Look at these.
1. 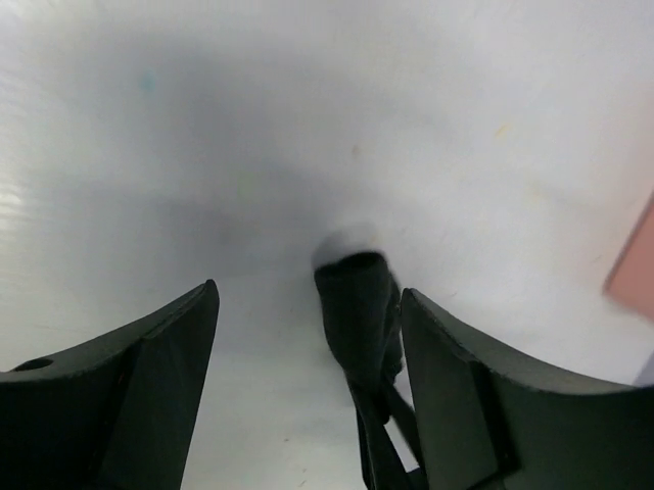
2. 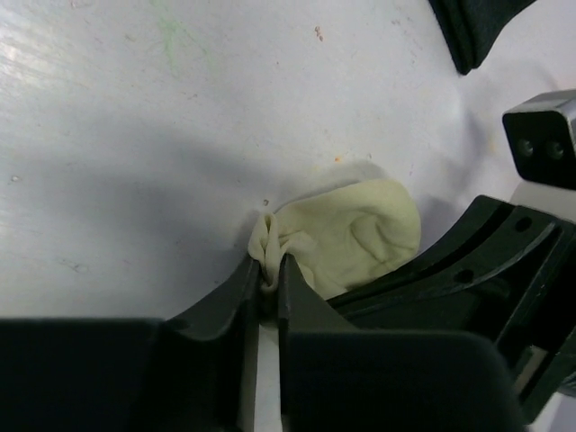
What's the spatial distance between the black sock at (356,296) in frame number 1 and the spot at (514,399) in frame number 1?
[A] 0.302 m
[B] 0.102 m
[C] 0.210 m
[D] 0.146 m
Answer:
[D]
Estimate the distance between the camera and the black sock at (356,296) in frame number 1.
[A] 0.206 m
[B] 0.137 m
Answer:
[A]
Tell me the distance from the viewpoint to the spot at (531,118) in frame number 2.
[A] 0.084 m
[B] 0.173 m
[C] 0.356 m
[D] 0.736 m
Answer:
[B]
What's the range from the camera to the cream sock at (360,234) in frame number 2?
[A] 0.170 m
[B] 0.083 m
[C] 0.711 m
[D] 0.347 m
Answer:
[A]
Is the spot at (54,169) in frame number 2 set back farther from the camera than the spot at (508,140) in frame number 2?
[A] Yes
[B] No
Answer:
[B]
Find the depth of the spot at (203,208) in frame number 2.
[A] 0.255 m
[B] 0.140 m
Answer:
[B]
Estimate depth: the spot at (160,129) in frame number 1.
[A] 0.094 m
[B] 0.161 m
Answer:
[B]
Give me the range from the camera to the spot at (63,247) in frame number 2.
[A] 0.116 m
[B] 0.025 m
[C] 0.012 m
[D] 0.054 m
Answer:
[A]
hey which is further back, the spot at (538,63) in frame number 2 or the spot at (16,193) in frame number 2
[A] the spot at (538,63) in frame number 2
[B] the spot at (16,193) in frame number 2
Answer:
[A]
